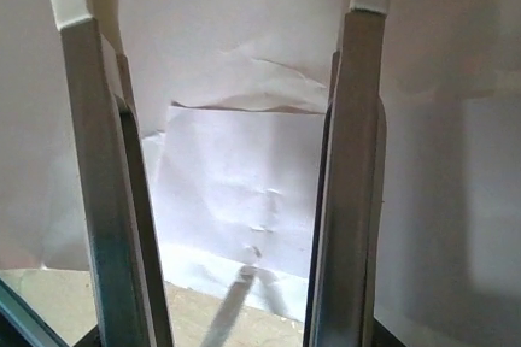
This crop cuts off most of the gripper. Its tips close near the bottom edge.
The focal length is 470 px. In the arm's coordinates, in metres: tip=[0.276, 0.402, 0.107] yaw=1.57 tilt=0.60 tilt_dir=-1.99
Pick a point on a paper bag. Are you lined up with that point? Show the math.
Paper bag: at (244, 35)
Where the gripper would land if it went straight down: (237, 337)
Offset right in the picture ≈ -0.055 m
Offset up in the picture ≈ 0.062 m
Picture right, in the arm's axes = (cos(yaw), sin(yaw)) = (cos(1.57), sin(1.57)) = (0.001, 1.000)
Picture up, in the arm's axes = (-sin(yaw), cos(yaw)) = (-1.000, 0.001)
Move = offset right · picture right + offset up · picture up = -0.055 · (0.001, 1.000) + 0.062 · (-1.000, 0.001) = (-0.062, -0.055) m
New position = tip + move = (0.276, 0.402) + (-0.062, -0.055) = (0.214, 0.347) m
Distance to move = √((-0.062)² + (-0.055)²) = 0.083 m
Lined up (within 0.02 m)? 0.083 ≥ 0.02, so no
